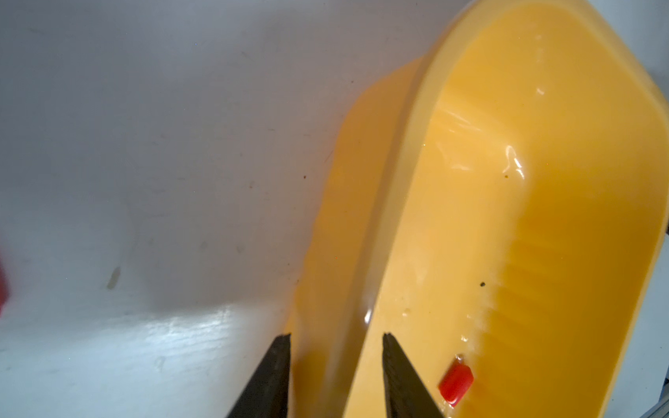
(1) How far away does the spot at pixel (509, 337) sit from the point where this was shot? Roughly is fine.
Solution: roughly 7 inches
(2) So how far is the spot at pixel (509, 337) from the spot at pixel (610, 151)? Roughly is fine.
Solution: roughly 5 inches
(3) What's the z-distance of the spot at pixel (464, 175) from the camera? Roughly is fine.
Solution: roughly 6 inches
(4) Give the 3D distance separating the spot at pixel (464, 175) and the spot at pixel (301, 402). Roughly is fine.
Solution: roughly 5 inches
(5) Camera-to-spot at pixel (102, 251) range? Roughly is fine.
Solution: roughly 4 inches
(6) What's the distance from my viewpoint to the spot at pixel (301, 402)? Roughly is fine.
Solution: roughly 3 inches
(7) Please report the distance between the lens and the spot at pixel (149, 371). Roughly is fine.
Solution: roughly 4 inches
